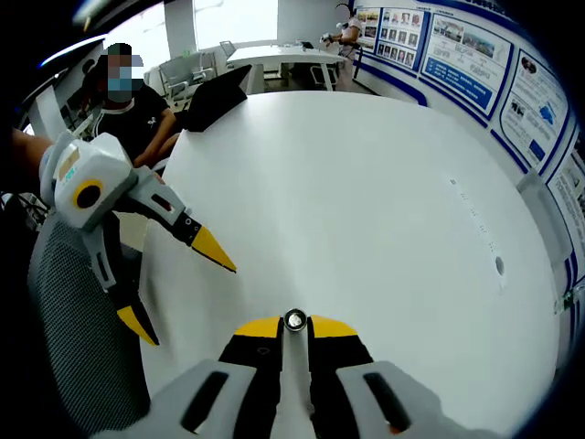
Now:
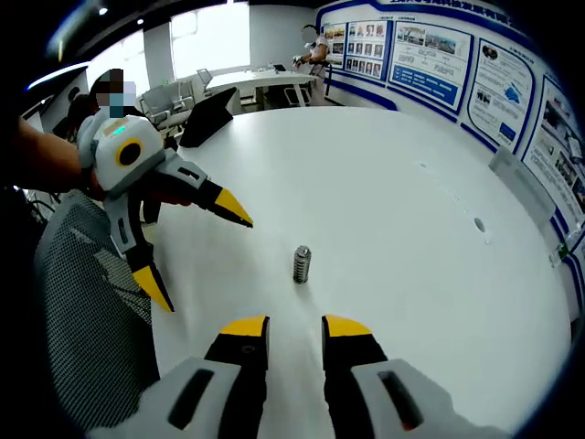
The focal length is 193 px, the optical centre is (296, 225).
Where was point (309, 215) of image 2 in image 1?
[317, 242]
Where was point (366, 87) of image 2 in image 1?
[397, 75]
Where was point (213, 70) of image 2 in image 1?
[237, 43]
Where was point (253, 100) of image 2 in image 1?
[278, 75]
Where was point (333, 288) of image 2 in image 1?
hidden
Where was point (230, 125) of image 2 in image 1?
[243, 107]
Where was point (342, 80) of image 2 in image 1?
[372, 65]
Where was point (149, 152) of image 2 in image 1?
[112, 178]
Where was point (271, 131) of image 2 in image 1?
[290, 116]
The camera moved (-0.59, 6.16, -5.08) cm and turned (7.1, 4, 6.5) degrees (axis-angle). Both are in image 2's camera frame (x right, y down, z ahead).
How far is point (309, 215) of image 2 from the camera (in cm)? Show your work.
Match in image 1: (317, 242)
Lens distortion: small
Corrected for the turn = (317, 242) rotated by (-7.1, -4, -6.5) degrees = (307, 265)
Parallax in y = 265 - 215 = 50 px
Pixels from centre = 265 - 225 = 40 px
Depth = (focal length · move down - pixels from centre · move ahead) / parallax = (193 · 6.16 - 40 · (-5.08)) / 50 = (1188.88 - (-203.2)) / 50 = 1392.08 / 50 = 27.8 cm
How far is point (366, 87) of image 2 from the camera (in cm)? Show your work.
Match in image 1: (397, 75)
Lens distortion: too large to triangulate
Depth ≈ 232.3 cm
